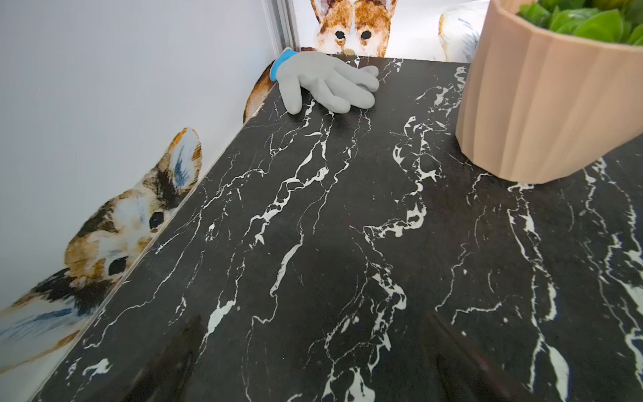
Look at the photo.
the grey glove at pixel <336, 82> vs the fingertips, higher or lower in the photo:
higher
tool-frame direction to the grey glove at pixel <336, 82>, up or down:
up
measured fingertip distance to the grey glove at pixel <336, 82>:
11.3in
